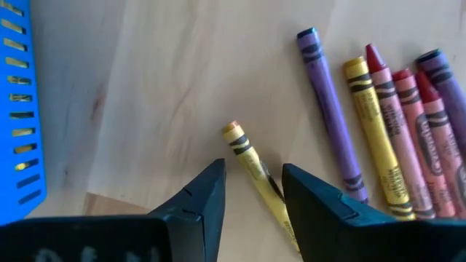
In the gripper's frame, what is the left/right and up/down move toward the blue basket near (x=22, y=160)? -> Left 9.9 centimeters, up 1.1 centimeters
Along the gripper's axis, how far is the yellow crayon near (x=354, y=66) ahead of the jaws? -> 0.9 centimeters
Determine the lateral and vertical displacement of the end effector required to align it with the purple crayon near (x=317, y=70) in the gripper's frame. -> Right 2.5 centimeters, up 4.4 centimeters
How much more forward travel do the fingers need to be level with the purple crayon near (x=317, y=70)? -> 1.1 centimeters
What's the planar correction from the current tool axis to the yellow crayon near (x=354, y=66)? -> Right 4.1 centimeters, up 4.6 centimeters
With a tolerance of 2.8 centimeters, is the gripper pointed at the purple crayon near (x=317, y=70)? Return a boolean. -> False
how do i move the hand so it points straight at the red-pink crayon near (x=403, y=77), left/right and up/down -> Right 6.2 centimeters, up 4.2 centimeters
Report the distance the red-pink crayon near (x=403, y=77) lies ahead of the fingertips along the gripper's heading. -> 0.8 centimeters
